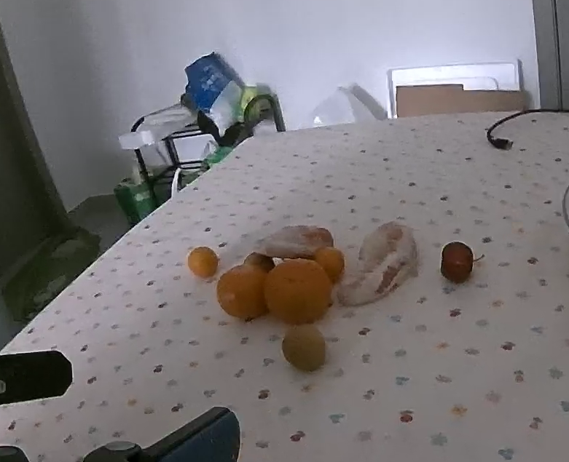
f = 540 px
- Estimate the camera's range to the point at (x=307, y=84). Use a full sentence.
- Seen from the camera, the point at (x=307, y=84) lies at a depth of 79.4 in.
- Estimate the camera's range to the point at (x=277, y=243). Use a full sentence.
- Seen from the camera, the point at (x=277, y=243) lies at a depth of 14.9 in.
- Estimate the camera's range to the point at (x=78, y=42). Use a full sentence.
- Seen from the camera, the point at (x=78, y=42) lies at a depth of 94.8 in.
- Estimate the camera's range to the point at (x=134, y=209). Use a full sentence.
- Seen from the camera, the point at (x=134, y=209) lies at a depth of 92.8 in.
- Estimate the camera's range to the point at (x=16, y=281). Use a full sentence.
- Seen from the camera, the point at (x=16, y=281) lies at a depth of 96.8 in.
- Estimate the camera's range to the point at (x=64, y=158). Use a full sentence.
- Seen from the camera, the point at (x=64, y=158) lies at a depth of 107.6 in.
